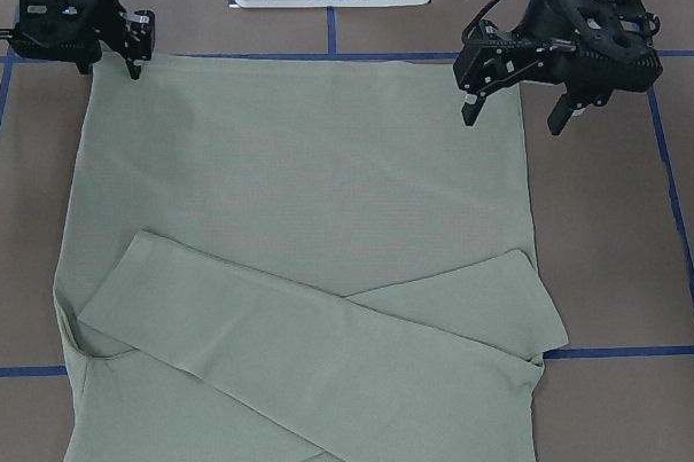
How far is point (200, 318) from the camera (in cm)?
83.9
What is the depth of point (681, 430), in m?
0.819
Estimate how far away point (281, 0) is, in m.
1.019
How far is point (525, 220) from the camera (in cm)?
90.3
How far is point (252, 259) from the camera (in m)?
0.875
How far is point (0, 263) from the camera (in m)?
0.861
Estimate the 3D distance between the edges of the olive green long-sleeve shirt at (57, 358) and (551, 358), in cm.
51.0
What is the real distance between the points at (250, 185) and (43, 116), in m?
0.266
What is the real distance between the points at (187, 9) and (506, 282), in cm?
54.1
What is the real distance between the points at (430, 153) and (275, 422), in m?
0.364
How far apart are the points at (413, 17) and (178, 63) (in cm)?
30.4
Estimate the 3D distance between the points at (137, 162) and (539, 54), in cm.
48.4
